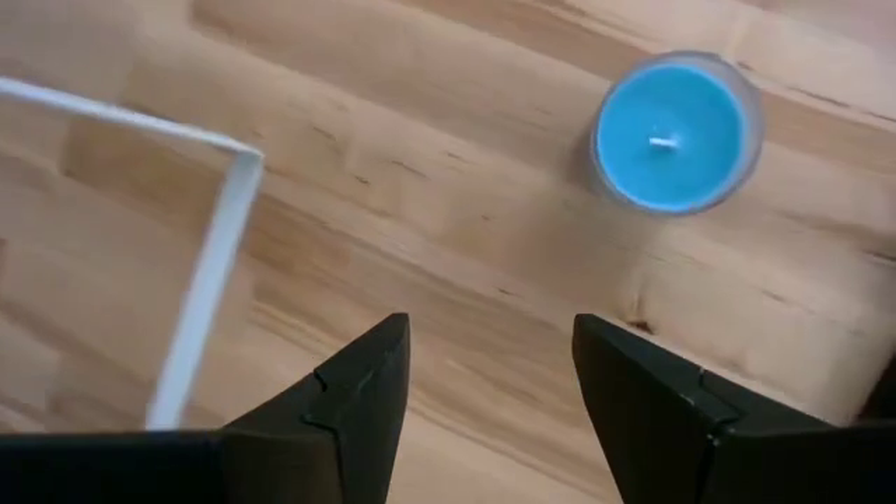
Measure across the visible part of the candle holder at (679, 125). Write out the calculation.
Physical size ≈ 5.1 cm
Edges: (622, 79), (733, 189)
Size in the image = √((733 − 622)² + (189 − 79)²) = 156 px
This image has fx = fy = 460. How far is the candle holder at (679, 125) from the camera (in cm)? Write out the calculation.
Distance = focal length × physical size ÷ size in the image = 460 × 5.1 ÷ 156 = 15.0 cm
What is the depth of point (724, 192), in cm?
14.6
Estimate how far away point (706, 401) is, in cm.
6.5
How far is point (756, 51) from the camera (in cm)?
17.4
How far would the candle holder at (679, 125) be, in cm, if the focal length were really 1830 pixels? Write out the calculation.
Distance = focal length × physical size ÷ size in the image = 1830 × 5.1 ÷ 156 = 59.8 cm
